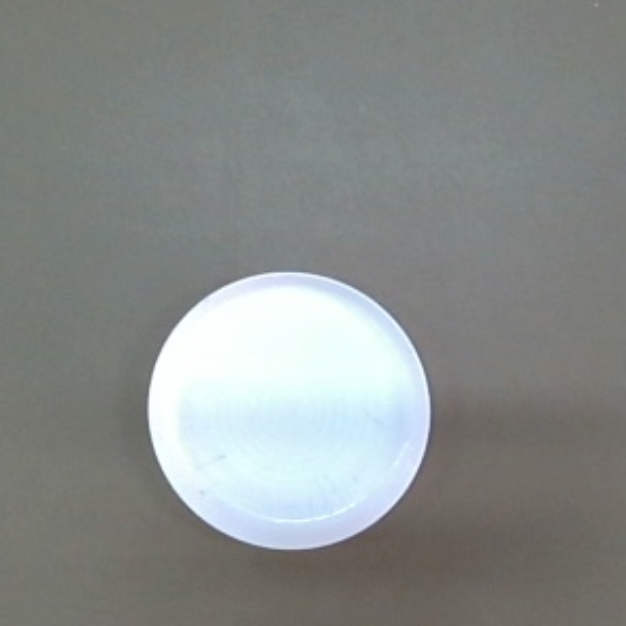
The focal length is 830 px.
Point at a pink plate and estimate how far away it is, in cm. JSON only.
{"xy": [292, 412], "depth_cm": 54.6}
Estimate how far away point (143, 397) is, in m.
0.551
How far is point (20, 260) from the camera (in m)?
0.535
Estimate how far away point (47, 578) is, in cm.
57.3
